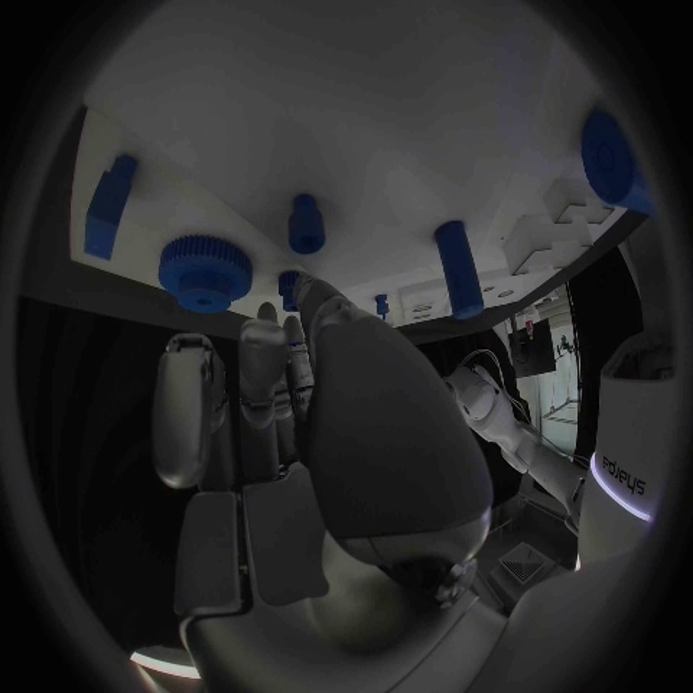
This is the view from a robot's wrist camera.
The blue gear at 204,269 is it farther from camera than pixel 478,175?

Yes.

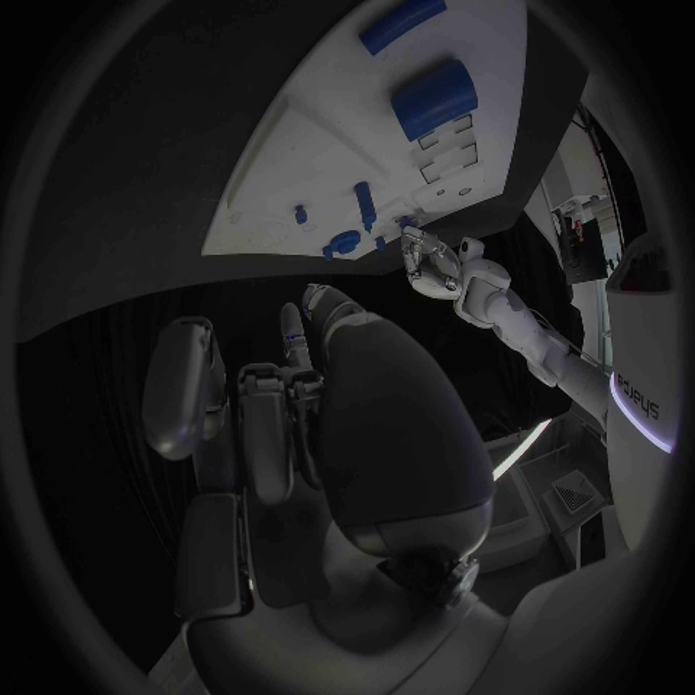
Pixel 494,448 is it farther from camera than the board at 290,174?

Yes.

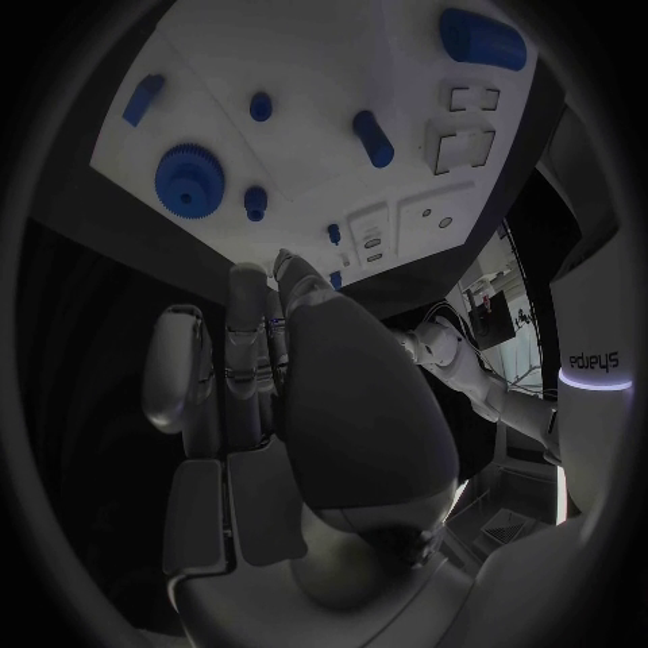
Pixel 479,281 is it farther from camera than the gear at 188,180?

Yes.

